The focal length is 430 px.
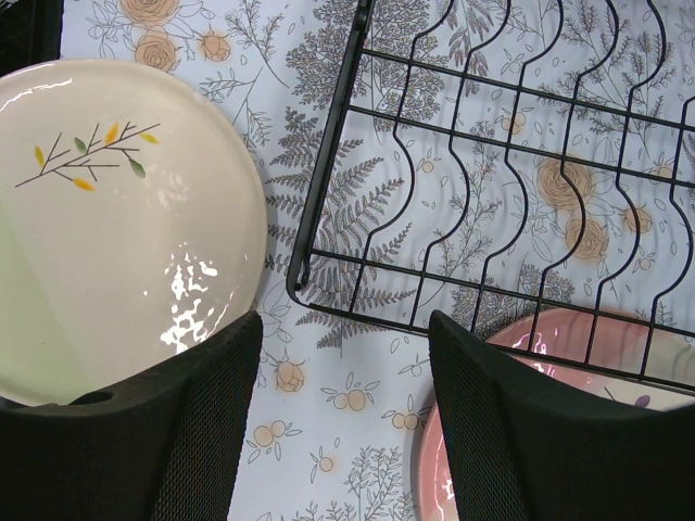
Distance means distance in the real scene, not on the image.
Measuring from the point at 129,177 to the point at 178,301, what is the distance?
0.082m

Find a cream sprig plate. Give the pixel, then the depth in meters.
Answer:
(110, 228), 0.259 meters

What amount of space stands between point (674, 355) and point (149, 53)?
1.286 feet

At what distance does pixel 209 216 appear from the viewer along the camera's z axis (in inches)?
10.33

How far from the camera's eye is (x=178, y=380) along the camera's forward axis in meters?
0.085

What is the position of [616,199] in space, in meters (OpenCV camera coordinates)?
(0.181, -0.045, 0.285)

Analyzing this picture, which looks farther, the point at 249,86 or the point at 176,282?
the point at 249,86

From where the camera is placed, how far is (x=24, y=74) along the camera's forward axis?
9.97 inches

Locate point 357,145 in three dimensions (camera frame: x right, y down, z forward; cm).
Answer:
(0.6, -7.8, 28.0)

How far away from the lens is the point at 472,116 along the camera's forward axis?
0.285 m

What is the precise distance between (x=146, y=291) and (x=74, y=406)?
204mm

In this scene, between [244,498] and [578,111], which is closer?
[244,498]

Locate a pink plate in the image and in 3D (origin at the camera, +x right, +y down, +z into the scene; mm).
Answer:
(554, 345), at (127, 49, 260)

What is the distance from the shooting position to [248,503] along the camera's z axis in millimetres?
257

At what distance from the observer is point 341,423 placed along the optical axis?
26.3 centimetres

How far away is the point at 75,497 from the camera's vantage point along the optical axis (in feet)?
0.177

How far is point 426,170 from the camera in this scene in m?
0.280

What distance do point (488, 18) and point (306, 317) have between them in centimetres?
23.9
